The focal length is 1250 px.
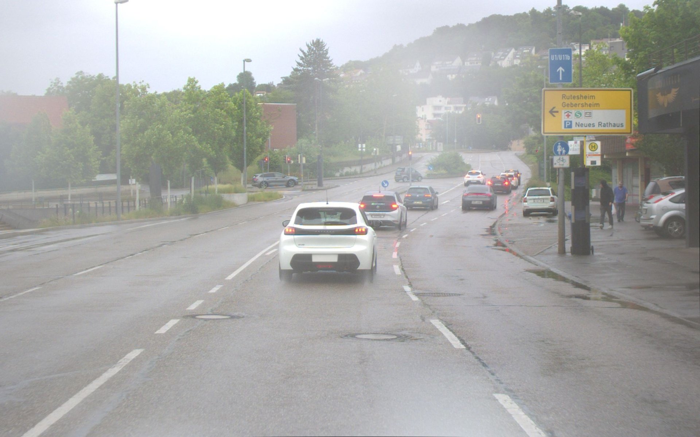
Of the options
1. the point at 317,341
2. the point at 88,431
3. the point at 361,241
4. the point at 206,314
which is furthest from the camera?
the point at 361,241

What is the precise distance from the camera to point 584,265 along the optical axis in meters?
27.1

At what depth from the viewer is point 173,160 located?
2581 inches

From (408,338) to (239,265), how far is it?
14.1m

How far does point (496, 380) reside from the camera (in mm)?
10625

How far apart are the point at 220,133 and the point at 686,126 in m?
42.2

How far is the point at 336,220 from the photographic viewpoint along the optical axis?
21.5 metres

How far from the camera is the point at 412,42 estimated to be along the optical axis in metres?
32.2

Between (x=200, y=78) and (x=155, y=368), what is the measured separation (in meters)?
60.1

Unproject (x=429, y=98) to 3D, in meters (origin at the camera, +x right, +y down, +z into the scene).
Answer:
(2.11, -2.96, 32.31)

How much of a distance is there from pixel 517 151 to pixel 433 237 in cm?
308

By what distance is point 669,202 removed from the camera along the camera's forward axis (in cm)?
3700

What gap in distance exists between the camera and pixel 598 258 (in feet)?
97.2

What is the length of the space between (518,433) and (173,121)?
53775 mm

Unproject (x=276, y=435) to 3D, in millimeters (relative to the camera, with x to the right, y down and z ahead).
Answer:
(-460, 1425, 8082)

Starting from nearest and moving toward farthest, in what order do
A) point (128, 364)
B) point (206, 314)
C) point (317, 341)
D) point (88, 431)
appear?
point (88, 431), point (128, 364), point (317, 341), point (206, 314)

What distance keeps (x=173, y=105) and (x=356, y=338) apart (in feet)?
159

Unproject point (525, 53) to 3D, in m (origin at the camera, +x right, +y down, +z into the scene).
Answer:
(4.55, -4.08, 31.95)

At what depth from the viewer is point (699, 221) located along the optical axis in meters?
31.3

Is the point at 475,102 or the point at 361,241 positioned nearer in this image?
the point at 361,241

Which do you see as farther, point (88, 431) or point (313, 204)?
point (313, 204)

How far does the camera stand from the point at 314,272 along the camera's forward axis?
72.8 feet
